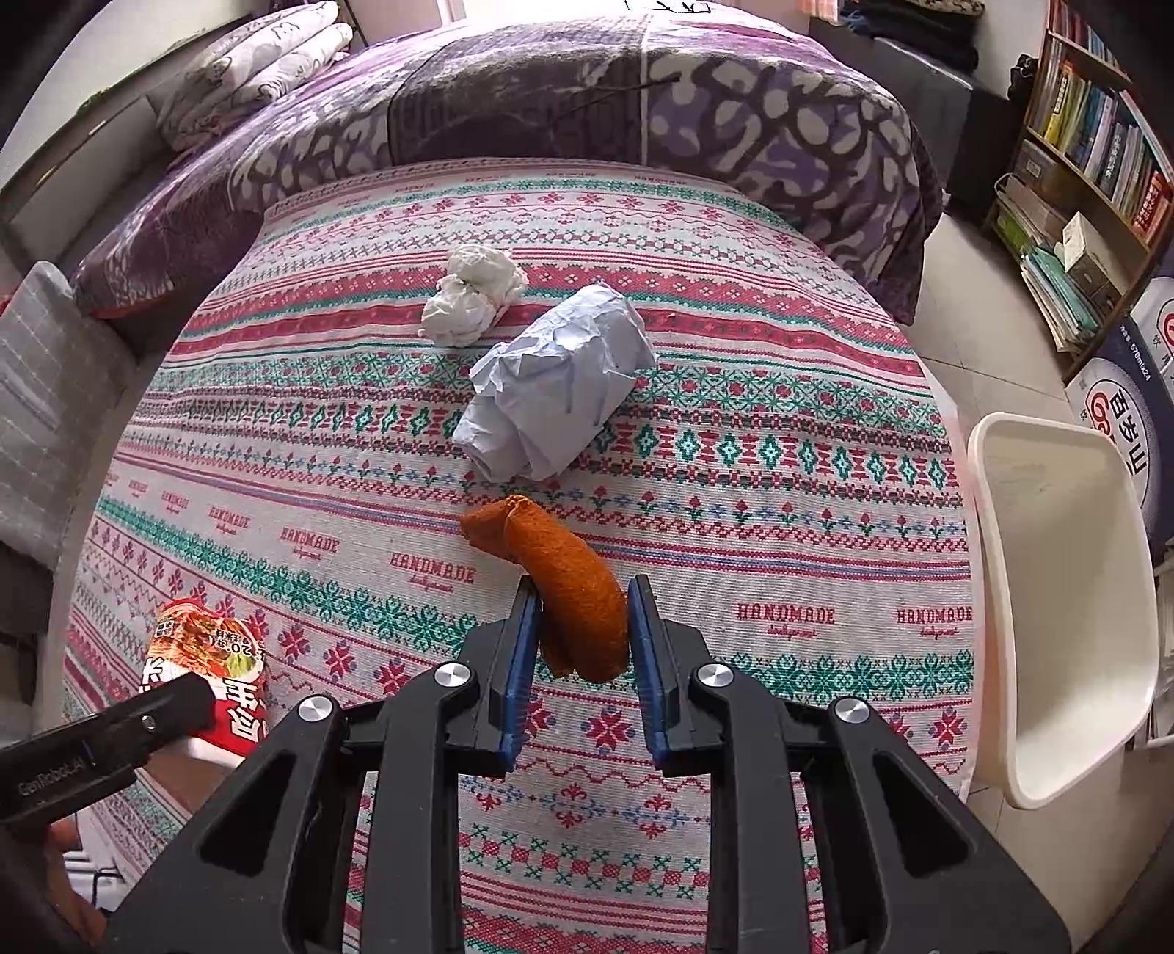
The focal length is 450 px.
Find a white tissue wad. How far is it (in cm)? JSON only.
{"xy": [473, 293], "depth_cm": 19.9}
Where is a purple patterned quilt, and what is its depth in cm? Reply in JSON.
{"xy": [587, 96], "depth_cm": 29.4}
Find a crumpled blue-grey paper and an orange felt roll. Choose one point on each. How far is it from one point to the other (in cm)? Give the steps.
Crumpled blue-grey paper: at (557, 382), depth ~ 15.4 cm
Orange felt roll: at (565, 579), depth ~ 10.4 cm
Offset in the image plane ~ 5.7 cm
Depth offset = 15.4 - 10.4 = 5.0 cm
Straight-line distance = sqrt(offset in the image plane**2 + depth offset**2) = sqrt(5.7**2 + 5.0**2) = 7.6 cm
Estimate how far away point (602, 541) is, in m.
0.17
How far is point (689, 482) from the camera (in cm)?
17.8
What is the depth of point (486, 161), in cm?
32.1
